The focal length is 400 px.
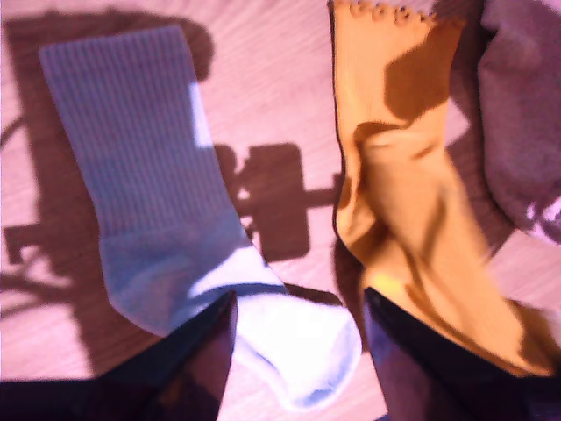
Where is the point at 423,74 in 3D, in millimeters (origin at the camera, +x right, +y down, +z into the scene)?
(88, -91, 256)

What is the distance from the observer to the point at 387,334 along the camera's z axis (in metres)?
0.105

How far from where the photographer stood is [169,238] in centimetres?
21.3

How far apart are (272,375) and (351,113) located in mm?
161

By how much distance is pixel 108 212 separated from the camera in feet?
0.675

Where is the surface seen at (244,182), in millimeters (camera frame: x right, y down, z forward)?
(-25, -19, 229)

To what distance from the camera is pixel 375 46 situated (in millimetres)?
247

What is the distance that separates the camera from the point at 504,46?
0.826ft

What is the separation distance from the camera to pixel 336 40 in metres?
0.238

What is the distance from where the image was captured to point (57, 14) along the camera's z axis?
0.198 metres

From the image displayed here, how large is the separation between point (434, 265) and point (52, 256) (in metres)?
0.206

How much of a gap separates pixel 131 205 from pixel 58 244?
4.1 centimetres

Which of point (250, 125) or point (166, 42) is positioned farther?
point (250, 125)

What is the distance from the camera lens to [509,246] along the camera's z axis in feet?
0.929

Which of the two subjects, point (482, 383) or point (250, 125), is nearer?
point (482, 383)

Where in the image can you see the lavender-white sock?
[175, 228]

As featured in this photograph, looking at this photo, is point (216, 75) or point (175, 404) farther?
point (216, 75)

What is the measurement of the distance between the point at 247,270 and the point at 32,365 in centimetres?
11.9
